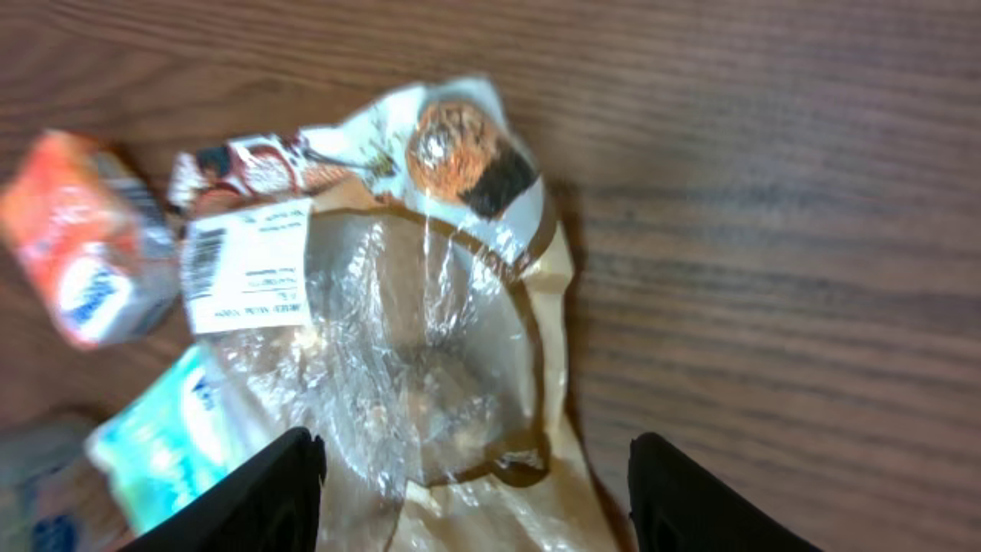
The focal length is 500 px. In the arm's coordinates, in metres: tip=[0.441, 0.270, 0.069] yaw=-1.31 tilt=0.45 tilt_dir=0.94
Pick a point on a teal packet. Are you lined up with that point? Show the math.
Teal packet: pixel (158, 446)
Going straight down, the gripper lands at: (538, 381)
Offset right in the image ≈ -0.141 m
Offset up in the image ≈ -0.038 m
Image right, in the arm's axes = (cos(yaw), sin(yaw)) = (cos(-1.31), sin(-1.31)) = (0.258, -0.966)
Image up, in the arm's axes = (-sin(yaw), cos(yaw)) = (0.966, 0.258)
Move = offset right * image right + offset up * image up = -0.141 * (0.258, -0.966) + (-0.038) * (0.966, 0.258) = (-0.073, 0.126) m
New position = tip + move = (0.441, 0.270) + (-0.073, 0.126) = (0.368, 0.396) m
Length of the move = sqrt((-0.073)^2 + 0.126^2) = 0.146 m
Lined up (within 0.02 m)? 0.146 >= 0.02, so no
